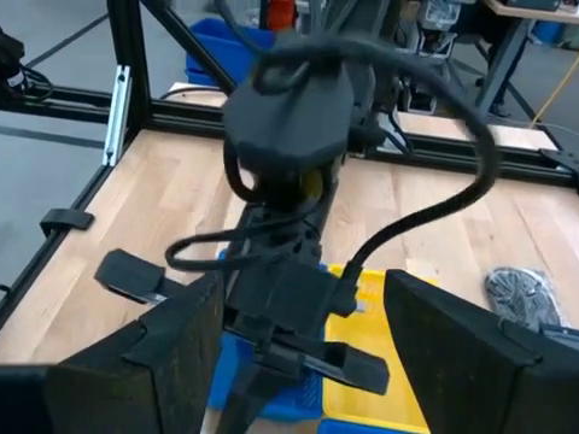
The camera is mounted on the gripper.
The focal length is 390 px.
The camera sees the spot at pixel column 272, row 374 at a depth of 22 cm.
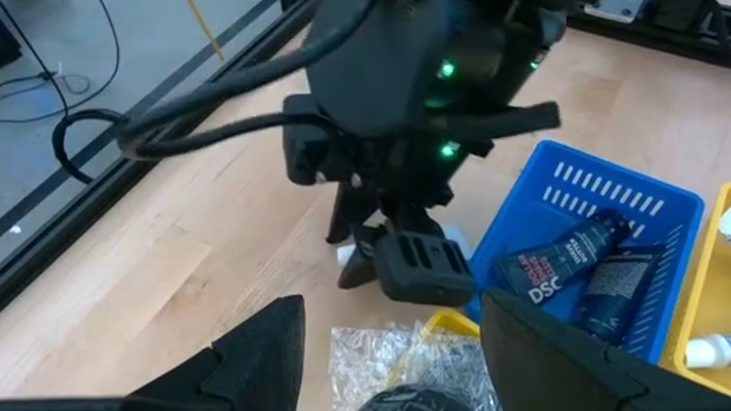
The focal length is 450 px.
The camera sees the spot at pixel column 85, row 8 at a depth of 221 cm.
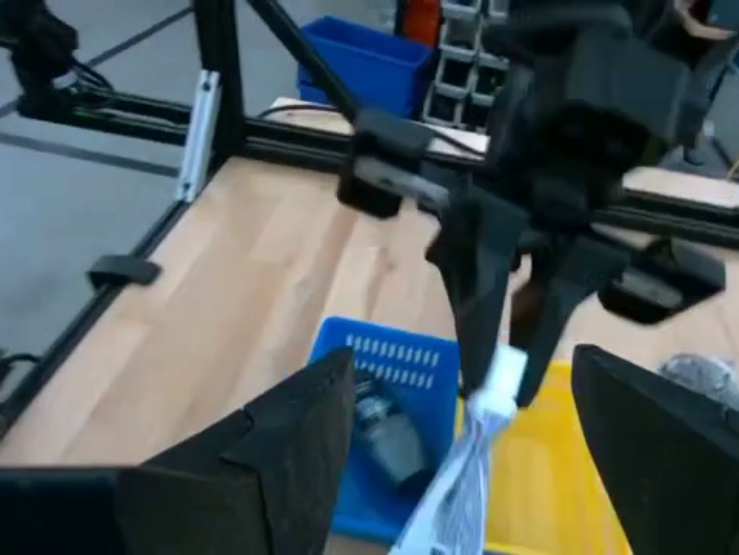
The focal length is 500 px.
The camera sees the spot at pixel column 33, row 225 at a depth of 183 cm.
